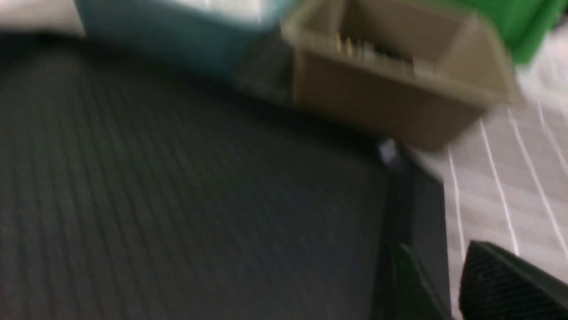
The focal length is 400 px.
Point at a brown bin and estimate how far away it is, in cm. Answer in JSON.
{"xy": [390, 89], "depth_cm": 35.8}
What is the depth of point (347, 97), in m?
0.384
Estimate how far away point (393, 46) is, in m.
0.605
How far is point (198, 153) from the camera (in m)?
0.330
